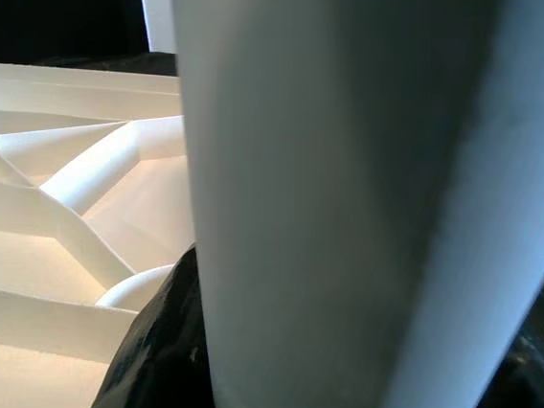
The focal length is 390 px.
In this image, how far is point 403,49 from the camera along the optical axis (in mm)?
38

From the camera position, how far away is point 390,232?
0.046m

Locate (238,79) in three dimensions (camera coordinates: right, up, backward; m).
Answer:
(-0.004, 0.014, -0.042)

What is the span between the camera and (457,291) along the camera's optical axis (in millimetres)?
50

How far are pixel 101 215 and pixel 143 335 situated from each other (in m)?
0.171

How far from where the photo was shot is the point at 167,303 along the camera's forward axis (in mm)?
66

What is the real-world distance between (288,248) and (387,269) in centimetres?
1.3

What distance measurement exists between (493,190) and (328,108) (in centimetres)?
2.1

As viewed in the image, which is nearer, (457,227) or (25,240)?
(457,227)

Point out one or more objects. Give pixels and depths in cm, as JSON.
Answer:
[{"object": "leg", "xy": [355, 169], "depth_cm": 4.4}]

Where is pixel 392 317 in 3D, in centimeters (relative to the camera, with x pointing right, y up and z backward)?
(1.6, -1.5, -5.1)

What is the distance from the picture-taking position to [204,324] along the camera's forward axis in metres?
0.062

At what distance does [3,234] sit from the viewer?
204 millimetres

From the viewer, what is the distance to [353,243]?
0.157 feet

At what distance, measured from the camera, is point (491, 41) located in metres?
0.037

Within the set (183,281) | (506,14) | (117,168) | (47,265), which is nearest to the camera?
(506,14)

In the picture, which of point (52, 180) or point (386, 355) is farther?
point (52, 180)

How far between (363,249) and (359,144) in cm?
1.3
